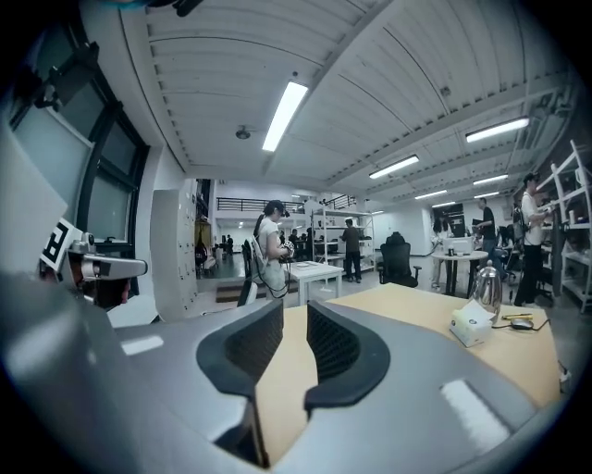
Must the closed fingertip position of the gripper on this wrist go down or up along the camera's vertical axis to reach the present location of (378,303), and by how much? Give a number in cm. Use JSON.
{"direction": "down", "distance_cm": 33.3}

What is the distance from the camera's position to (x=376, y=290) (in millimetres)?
819

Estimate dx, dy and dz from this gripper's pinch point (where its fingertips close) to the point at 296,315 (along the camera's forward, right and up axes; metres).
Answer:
(0.501, 0.005, -0.346)

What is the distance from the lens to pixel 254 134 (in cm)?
202.8

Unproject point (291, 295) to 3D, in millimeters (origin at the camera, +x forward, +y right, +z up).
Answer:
(2652, -101, -1285)

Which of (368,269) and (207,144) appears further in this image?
(368,269)

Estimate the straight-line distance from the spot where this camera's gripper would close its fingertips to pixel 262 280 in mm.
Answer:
1322

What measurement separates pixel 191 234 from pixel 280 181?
2.42 metres

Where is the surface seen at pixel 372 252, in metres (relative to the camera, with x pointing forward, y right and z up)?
(4.061, 2.376, -0.646)

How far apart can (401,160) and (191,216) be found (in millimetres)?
4078

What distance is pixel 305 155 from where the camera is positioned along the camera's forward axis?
2.72m

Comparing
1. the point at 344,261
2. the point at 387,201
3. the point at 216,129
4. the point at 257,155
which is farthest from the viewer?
the point at 387,201

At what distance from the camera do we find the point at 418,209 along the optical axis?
4.04 meters

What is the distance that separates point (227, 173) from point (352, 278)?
416.6 cm

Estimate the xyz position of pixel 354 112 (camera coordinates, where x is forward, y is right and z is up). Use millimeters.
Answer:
(1566, 835, 1723)

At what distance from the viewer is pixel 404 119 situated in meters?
1.50

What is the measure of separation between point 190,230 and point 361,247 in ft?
13.89

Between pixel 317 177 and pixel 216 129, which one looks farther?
pixel 317 177

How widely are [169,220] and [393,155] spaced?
12.883 feet

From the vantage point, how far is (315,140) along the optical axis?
2.25 meters

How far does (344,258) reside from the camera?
3.72m

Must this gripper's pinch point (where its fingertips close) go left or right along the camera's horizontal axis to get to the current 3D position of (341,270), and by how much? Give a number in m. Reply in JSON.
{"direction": "right", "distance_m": 0.525}

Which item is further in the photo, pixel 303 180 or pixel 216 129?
pixel 303 180

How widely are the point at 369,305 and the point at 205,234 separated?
3.67 m

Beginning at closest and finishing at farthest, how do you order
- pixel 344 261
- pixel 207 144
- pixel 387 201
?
pixel 207 144, pixel 344 261, pixel 387 201

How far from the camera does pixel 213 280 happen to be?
2731 mm

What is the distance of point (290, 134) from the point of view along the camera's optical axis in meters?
2.01
